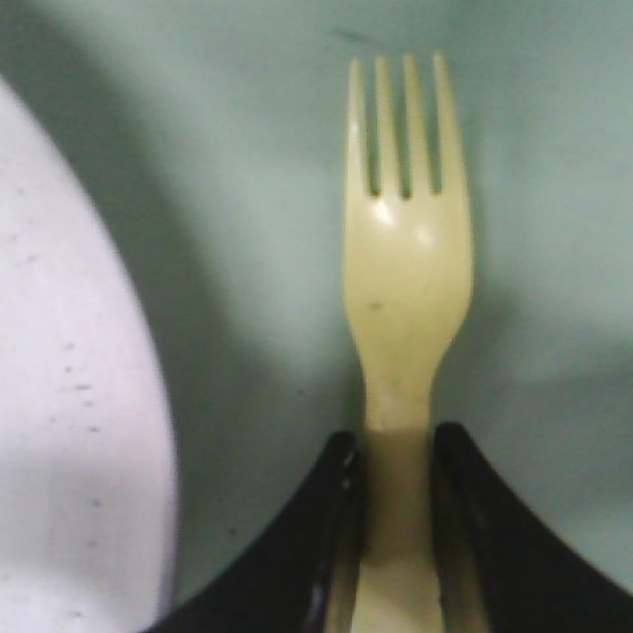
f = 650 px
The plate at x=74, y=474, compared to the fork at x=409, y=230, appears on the left side in the image.
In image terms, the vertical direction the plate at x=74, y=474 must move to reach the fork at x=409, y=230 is up.
